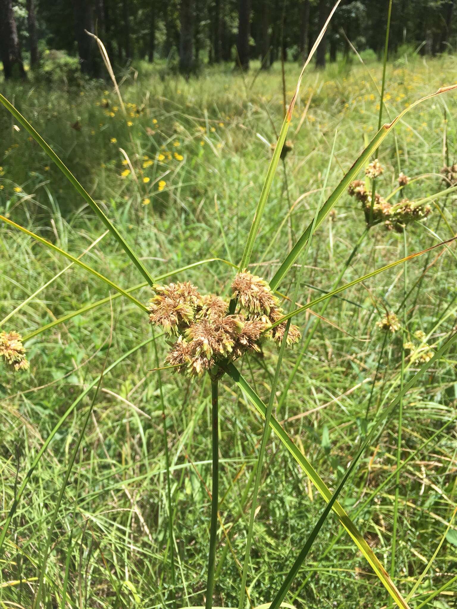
How far is the brown spikelet cluster at pixel [216, 322] from where the picture was taken?
[A] 10 cm
[B] 53 cm
[C] 30 cm
[D] 17 cm
Answer: [D]
How far is the spot at [209, 316] from where the picture was taken?
[A] 41 cm
[B] 64 cm
[C] 17 cm
[D] 27 cm
Answer: [C]
How far is the spot at [166, 304] from where the picture was taken?
[A] 11 cm
[B] 18 cm
Answer: [B]
How far is the spot at [179, 316] from where the picture was taken?
[A] 9 cm
[B] 18 cm
[C] 33 cm
[D] 5 cm
Answer: [B]
How far is the spot at [286, 522] from where the picture was taken?
[A] 23 cm
[B] 15 cm
[C] 9 cm
[D] 36 cm
Answer: [A]
How long would a straight line from the brown spikelet cluster at pixel [216, 322] to the spot at [286, 522] be?
[A] 6 cm
[B] 12 cm
Answer: [B]
Please determine how far apart the spot at [209, 316] and the spot at [179, 316] are. A rough figure will do.
Answer: 1 cm
